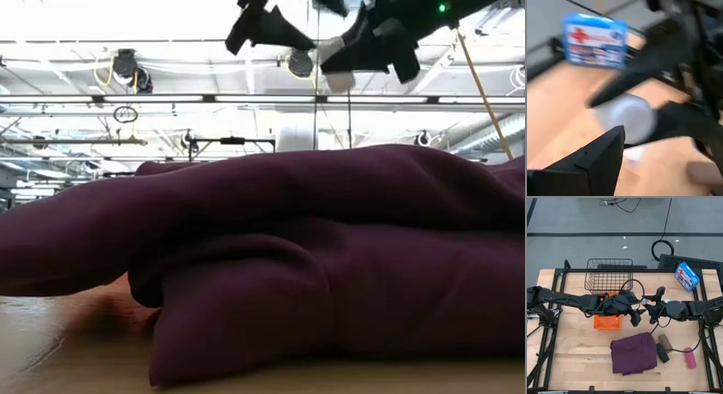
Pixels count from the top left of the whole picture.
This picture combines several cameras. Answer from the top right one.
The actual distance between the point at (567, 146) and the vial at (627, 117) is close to 279 millimeters.
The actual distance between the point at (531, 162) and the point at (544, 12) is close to 2583 millimeters.
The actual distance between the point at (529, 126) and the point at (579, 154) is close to 359 millimeters.
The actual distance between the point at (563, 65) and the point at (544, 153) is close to 256 millimeters.
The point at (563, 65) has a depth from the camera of 515 millimeters.
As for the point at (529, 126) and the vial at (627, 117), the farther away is the point at (529, 126).
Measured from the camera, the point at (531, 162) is 337 millimeters away.
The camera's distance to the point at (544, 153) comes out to 349 millimeters.
